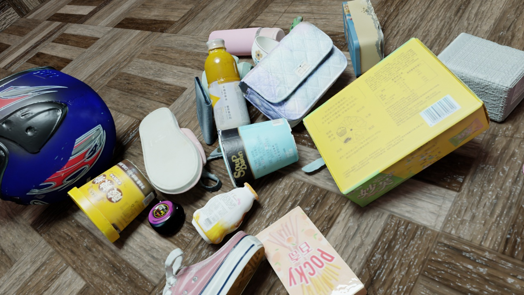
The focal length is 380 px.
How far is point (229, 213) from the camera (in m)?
0.57
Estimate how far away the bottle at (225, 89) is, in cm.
74.1
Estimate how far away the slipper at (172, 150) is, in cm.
75.5
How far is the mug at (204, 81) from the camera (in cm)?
81.1
